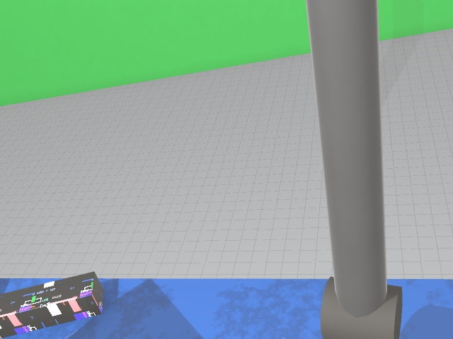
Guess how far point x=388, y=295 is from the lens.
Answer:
47.1 centimeters.
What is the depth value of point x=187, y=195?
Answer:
223.4 centimeters.
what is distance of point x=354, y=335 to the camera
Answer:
47.5 centimeters.
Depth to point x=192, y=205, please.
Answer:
217.2 centimeters.
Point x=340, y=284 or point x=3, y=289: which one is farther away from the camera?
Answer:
Point x=3, y=289.
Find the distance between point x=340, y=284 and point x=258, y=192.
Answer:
169.1 centimeters.
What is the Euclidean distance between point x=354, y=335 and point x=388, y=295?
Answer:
4.7 centimeters.
